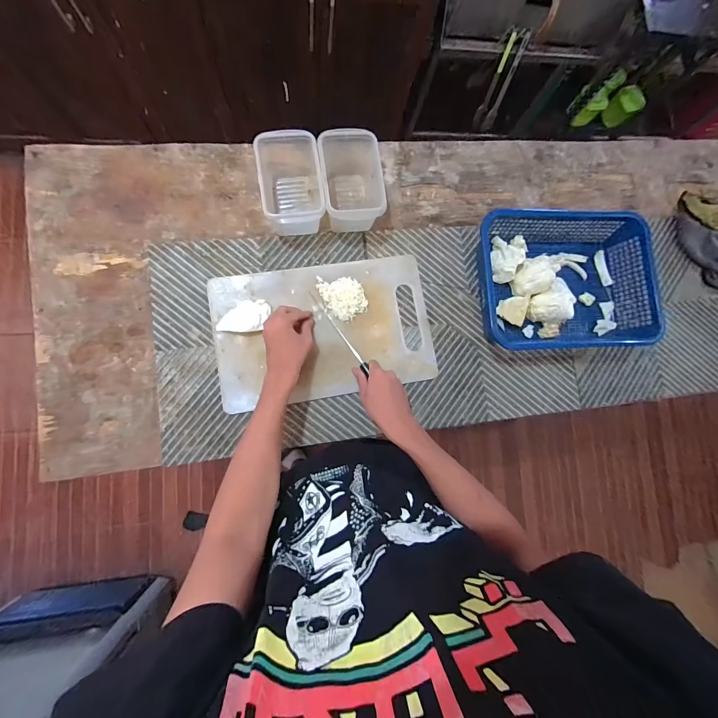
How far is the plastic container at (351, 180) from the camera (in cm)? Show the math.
Opposite edges: (345, 128), (360, 231)
Real size ≈ 19.1 cm
Size in the image = √((360 − 345)² + (231 − 128)²) = 104 px
Focal length ≈ 340 px
Depth = focal length × real size ÷ size in the image = 340 × 19.1 ÷ 104 = 62.4 cm
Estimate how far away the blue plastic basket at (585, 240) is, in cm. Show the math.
Opposite edges: (478, 279), (657, 279)
Real size ≈ 34.8 cm
Size in the image = 657 − 478 = 179 px
Depth = focal length × real size ÷ size in the image = 340 × 34.8 ÷ 179 = 66.1 cm
